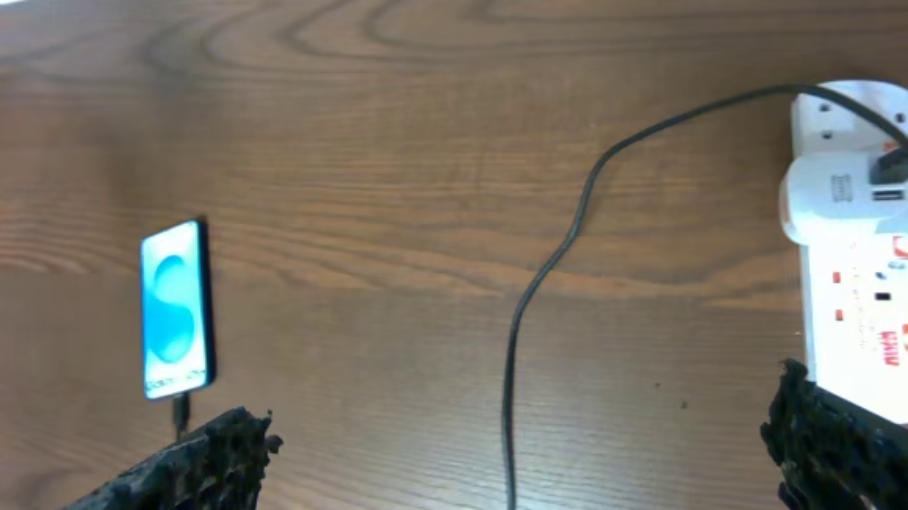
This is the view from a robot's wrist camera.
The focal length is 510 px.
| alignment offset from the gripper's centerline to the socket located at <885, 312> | Right: 0.219 metres, then down: 0.078 metres |
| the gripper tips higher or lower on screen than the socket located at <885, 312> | Lower |
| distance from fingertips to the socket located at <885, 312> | 0.290 metres |
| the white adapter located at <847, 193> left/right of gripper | Right |
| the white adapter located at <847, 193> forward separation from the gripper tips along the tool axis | 0.194 metres |
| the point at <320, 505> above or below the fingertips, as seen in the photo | Below |
